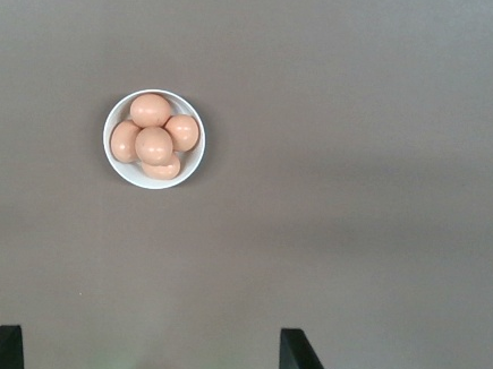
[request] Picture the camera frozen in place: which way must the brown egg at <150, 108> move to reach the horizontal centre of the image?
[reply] right
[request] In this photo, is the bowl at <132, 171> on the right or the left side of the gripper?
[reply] left
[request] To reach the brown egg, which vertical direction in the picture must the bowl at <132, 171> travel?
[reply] up
